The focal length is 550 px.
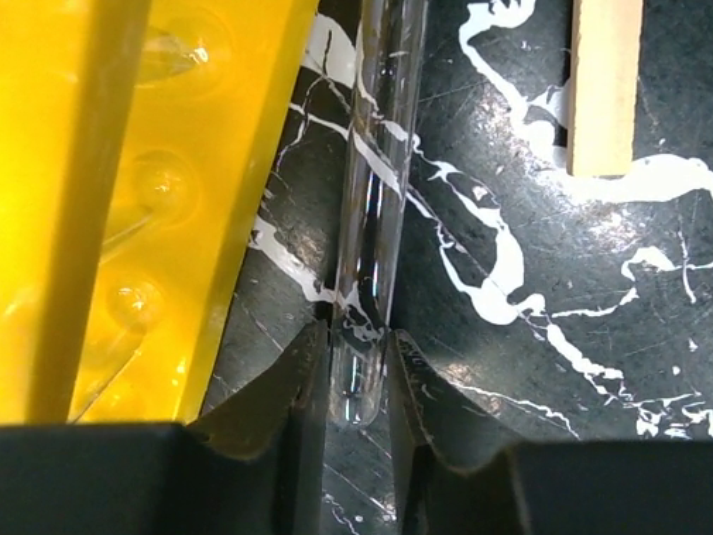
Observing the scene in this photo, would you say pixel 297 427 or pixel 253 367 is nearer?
pixel 297 427

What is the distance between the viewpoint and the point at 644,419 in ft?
0.501

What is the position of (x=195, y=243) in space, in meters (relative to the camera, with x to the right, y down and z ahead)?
(-0.039, -0.006, 0.135)

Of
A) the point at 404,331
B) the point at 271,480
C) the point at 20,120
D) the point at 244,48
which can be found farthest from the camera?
the point at 404,331

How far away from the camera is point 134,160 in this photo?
0.413 ft

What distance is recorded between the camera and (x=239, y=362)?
15.9 centimetres

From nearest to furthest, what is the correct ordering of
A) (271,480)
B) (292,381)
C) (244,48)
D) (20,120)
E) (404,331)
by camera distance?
(271,480), (20,120), (292,381), (244,48), (404,331)

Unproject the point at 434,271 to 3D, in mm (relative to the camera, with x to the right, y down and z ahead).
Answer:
(20, 1, 145)

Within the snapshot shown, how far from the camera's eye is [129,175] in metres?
0.127

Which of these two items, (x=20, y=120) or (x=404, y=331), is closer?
(x=20, y=120)

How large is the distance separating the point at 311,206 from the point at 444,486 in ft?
0.306

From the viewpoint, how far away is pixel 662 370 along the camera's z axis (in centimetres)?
14.7

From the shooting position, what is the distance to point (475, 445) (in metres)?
0.071

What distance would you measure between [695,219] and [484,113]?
2.32 inches

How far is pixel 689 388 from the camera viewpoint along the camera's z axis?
0.148m

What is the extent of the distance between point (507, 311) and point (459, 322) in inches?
0.51

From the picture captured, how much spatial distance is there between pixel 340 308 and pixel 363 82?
0.058m

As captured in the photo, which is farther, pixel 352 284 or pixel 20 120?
pixel 352 284

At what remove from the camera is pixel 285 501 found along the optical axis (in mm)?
62

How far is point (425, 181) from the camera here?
0.450ft

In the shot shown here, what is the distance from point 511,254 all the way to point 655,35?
0.195ft

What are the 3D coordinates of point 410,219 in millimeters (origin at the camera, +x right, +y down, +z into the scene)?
(14, -12, 141)

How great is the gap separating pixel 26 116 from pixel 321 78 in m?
0.073
